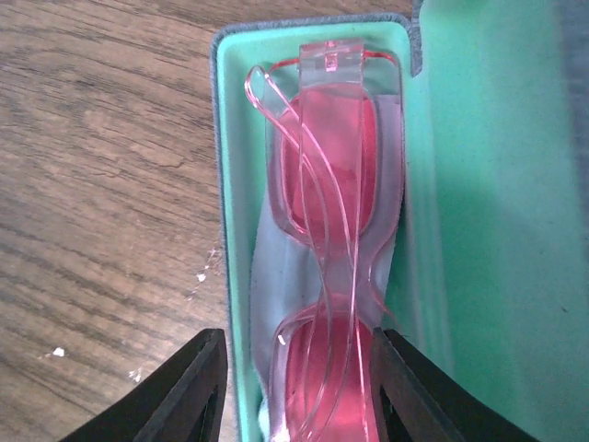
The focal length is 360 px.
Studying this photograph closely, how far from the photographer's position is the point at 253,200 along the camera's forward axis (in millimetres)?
129

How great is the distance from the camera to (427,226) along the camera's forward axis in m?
0.117

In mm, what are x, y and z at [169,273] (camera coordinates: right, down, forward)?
(-48, 21, 139)

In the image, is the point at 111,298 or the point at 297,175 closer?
the point at 297,175

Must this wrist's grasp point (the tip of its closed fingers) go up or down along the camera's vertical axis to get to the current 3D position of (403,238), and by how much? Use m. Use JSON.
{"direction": "up", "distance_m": 0.028}

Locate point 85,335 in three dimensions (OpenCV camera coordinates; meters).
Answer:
(-0.083, 0.046, 0.142)

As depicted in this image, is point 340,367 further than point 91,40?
No

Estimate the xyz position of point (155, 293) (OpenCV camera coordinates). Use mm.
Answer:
(-54, 28, 139)

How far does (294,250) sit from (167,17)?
0.105 metres

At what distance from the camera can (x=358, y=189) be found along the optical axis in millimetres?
116

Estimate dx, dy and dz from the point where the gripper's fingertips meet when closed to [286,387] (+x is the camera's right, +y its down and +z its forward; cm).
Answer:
(-0.4, 2.0, 2.1)

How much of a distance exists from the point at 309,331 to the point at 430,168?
66mm

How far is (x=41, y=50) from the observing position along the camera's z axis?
14.7 centimetres

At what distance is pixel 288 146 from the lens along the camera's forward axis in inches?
4.75

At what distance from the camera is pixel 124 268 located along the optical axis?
0.141m

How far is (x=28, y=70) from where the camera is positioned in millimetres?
147

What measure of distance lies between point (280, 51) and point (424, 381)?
110 mm

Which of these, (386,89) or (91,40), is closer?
(386,89)

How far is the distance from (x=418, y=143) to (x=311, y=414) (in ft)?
0.309

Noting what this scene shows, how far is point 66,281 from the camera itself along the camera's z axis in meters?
0.144

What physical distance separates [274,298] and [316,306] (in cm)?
1.4

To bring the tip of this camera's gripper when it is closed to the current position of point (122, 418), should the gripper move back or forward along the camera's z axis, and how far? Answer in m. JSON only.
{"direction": "back", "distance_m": 0.040}

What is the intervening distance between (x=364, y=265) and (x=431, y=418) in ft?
0.195

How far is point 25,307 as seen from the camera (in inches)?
5.73

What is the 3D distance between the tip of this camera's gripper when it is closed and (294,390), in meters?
0.029
